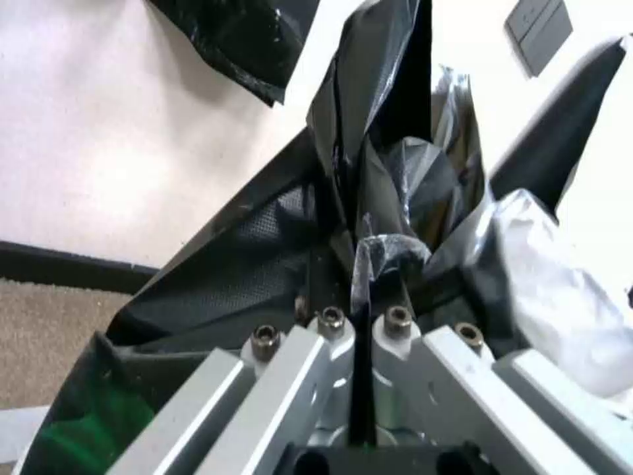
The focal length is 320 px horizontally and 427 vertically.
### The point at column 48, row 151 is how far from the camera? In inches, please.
16.4in

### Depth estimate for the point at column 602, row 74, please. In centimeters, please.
72.1cm

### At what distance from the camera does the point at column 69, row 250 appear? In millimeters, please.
504mm

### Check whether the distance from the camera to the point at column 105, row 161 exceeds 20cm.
yes

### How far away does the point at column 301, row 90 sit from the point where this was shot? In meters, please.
0.509m

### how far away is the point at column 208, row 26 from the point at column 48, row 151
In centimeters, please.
25.1cm

